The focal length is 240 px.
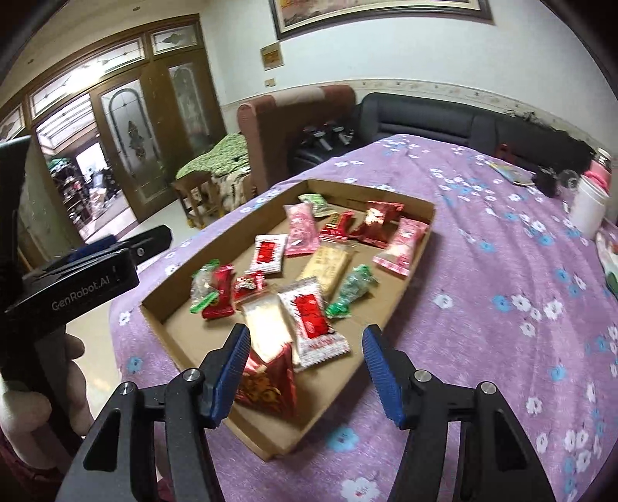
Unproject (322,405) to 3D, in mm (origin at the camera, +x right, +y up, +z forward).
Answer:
(13, -102, 152)

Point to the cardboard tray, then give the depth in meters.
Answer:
(380, 295), 0.219 meters

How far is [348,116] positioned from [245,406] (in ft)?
6.06

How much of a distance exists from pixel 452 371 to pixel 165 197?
3.27 meters

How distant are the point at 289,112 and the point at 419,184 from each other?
117.2 centimetres

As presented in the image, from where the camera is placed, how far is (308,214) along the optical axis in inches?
11.86

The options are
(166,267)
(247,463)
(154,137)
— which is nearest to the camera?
(247,463)

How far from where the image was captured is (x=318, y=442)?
5.24 inches

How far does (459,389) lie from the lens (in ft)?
0.22

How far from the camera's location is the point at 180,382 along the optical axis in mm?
67

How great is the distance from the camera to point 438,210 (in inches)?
12.07

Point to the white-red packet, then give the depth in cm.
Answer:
(315, 324), 18.0 cm

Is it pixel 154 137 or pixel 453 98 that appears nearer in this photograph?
pixel 453 98

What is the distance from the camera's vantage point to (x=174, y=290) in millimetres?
237

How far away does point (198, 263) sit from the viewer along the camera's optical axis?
0.26 metres

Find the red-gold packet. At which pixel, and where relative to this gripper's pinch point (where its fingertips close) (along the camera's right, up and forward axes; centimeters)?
(270, 382), offset (-2.3, -3.5, 0.4)

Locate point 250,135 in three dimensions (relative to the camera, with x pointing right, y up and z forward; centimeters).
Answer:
(-32.4, 77.3, 122.0)

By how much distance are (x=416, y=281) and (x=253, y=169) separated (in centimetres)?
142.3

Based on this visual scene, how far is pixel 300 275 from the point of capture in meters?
0.24

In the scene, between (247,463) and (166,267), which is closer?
(247,463)

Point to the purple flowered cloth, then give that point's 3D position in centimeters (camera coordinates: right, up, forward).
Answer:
[502, 270], at (23.4, -0.5, 21.0)
